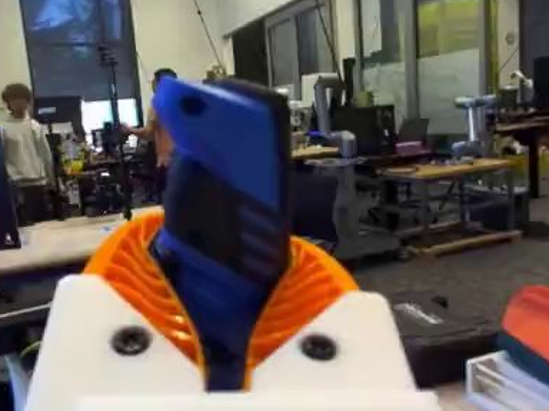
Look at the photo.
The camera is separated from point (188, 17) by 7.08 m.
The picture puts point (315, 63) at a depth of 6.69 m.
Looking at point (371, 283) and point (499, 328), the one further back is point (371, 283).
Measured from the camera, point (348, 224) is 4.43 m away.
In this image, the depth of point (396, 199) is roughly 5.12 m.
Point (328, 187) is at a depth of 3.26 m.
